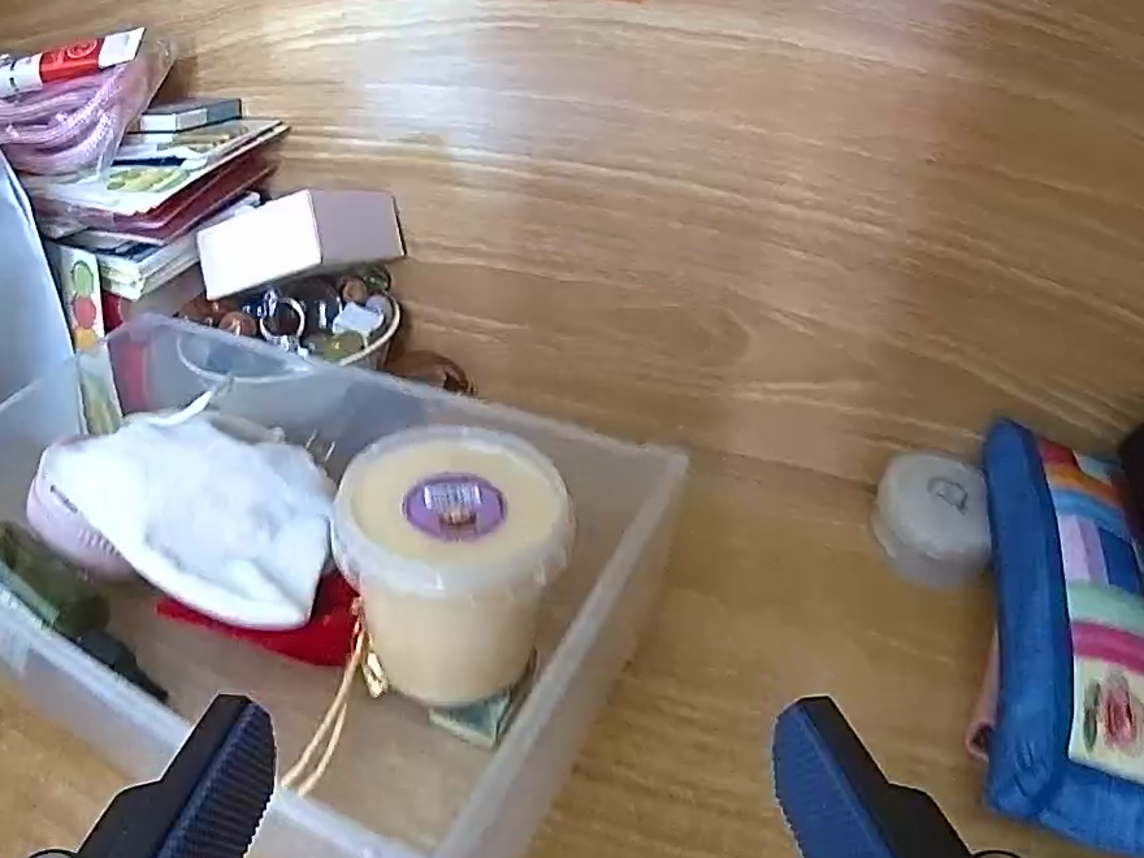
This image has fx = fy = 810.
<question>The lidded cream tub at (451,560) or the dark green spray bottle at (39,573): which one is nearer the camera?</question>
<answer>the lidded cream tub</answer>
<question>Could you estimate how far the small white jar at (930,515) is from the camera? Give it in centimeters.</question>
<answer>31.9 centimeters</answer>
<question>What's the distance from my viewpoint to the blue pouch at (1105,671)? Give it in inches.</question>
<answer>8.0 inches</answer>
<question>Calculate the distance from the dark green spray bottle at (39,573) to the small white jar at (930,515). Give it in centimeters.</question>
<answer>35.8 centimeters</answer>
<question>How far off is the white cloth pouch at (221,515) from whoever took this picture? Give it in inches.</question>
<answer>10.1 inches</answer>
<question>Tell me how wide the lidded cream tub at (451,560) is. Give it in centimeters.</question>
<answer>6.1 centimeters</answer>
